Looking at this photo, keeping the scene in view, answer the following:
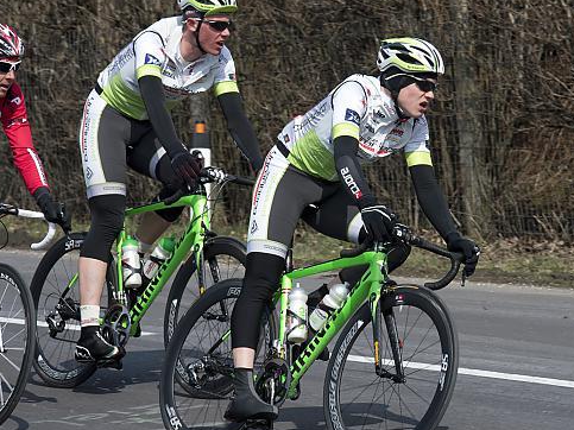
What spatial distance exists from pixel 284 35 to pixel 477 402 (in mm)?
14788

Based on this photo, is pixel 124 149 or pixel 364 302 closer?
pixel 364 302

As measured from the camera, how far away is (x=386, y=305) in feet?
42.7

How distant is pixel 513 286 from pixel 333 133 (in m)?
12.1

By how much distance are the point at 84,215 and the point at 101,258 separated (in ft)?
63.0

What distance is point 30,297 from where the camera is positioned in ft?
47.6

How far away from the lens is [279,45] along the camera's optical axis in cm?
3086

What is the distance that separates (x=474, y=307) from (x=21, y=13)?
45.1 ft

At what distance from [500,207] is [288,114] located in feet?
9.76

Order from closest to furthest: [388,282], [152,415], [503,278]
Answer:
[388,282], [152,415], [503,278]

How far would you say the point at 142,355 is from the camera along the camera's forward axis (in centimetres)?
1908

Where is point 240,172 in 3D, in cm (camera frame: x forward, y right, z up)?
(3316, -53, 48)

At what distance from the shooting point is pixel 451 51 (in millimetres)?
28382

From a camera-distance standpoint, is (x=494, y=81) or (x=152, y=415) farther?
(x=494, y=81)

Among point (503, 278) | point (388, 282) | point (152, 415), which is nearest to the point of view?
point (388, 282)

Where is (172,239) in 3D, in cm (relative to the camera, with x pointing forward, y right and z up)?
(1680, -66, -14)

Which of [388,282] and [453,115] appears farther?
[453,115]

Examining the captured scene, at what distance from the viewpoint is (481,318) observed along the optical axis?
21.9 meters

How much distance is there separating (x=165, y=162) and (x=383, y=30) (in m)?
12.6

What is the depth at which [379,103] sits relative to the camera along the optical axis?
1347cm

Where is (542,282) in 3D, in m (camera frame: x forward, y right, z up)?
(25.57, 2.25, -0.59)

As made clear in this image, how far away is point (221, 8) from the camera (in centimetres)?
1583

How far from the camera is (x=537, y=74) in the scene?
2743 centimetres
